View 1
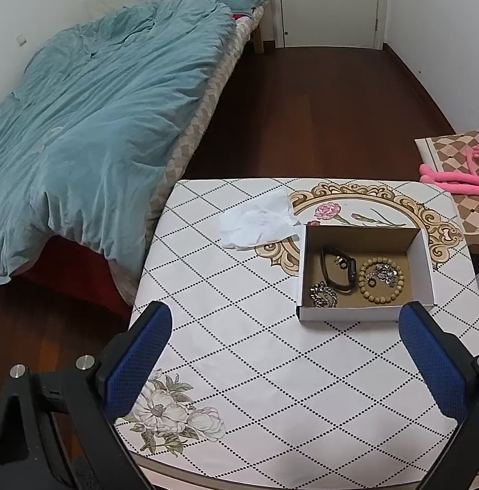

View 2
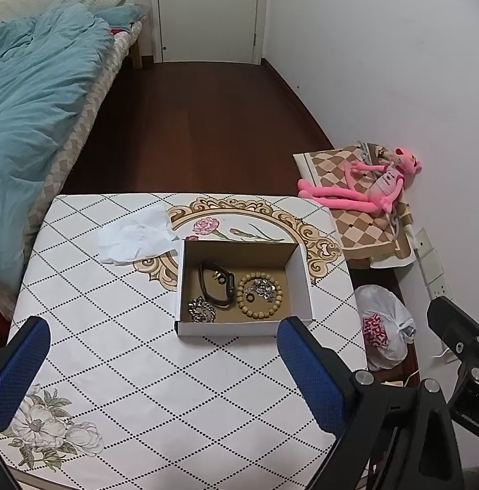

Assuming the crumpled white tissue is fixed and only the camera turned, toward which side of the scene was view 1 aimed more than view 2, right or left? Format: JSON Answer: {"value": "left"}
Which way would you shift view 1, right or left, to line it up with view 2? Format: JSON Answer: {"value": "left"}
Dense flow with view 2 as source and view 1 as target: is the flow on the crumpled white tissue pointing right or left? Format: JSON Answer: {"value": "right"}
